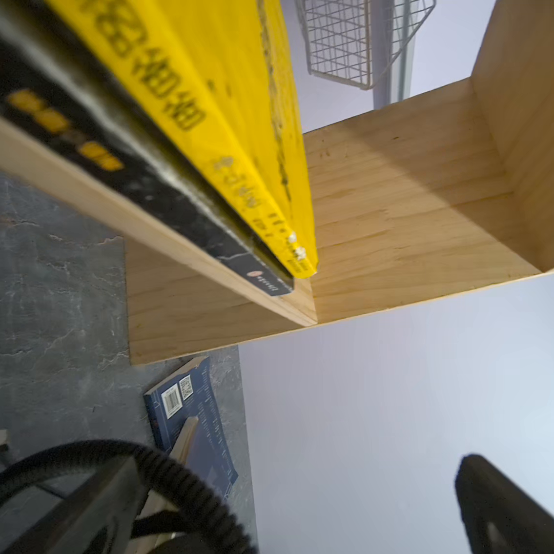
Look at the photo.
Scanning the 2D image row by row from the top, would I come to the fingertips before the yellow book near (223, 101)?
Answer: no
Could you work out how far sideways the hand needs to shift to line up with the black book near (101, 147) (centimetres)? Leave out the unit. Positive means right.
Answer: -3
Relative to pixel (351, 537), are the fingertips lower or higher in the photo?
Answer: higher
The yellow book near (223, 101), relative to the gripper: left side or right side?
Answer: left
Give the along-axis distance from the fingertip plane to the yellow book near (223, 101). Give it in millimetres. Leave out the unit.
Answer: 12
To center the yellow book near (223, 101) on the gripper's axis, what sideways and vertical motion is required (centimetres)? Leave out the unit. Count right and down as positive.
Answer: -1, -9
